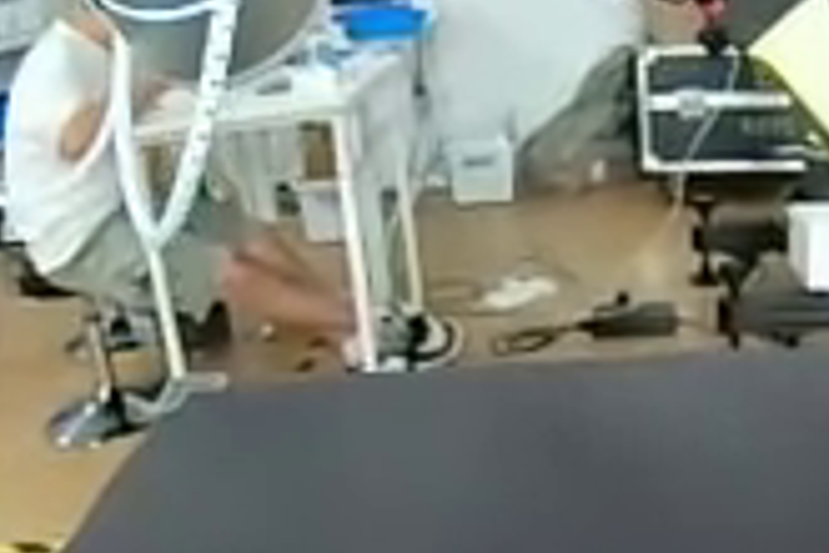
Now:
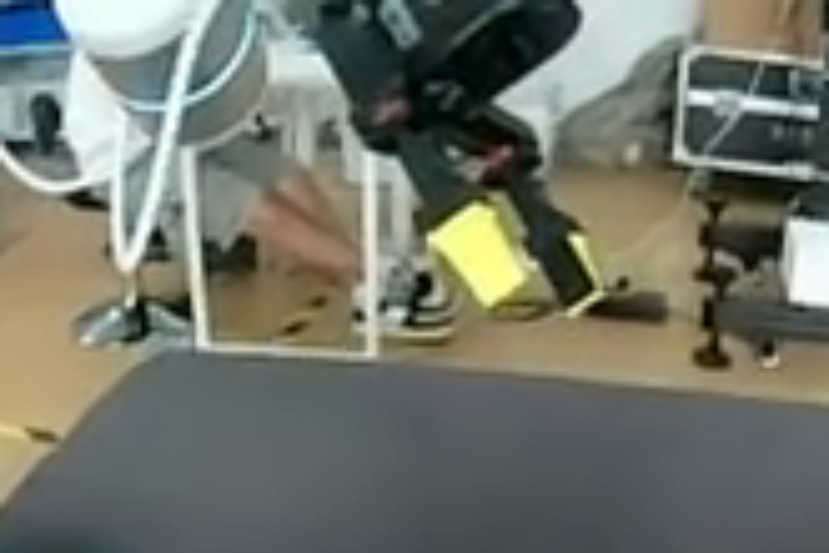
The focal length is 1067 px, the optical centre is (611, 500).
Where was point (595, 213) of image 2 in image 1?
[574, 235]
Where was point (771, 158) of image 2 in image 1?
[750, 152]
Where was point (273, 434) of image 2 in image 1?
[379, 467]
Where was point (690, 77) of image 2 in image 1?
[649, 83]
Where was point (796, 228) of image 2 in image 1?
[799, 215]
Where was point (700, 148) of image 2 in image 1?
[675, 153]
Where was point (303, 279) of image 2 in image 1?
[286, 342]
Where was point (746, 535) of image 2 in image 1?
out of view
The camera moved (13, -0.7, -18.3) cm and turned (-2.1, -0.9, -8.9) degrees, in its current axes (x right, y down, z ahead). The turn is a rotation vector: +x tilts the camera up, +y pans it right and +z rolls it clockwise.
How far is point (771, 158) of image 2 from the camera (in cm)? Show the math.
In image 1: (750, 152)
Lens distortion: too large to triangulate
Depth: about 344.4 cm
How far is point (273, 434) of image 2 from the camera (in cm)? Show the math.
In image 1: (379, 467)
Lens distortion: too large to triangulate
Depth: about 69.9 cm
